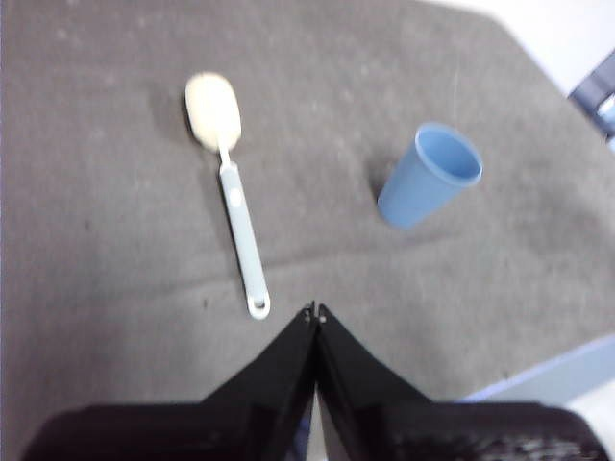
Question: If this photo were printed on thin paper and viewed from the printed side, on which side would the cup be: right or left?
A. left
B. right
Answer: B. right

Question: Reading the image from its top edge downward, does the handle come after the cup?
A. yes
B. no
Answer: A. yes

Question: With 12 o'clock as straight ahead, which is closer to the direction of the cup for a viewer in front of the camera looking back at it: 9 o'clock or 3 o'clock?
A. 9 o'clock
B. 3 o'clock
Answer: A. 9 o'clock

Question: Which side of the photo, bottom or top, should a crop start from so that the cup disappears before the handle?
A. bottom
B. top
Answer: B. top

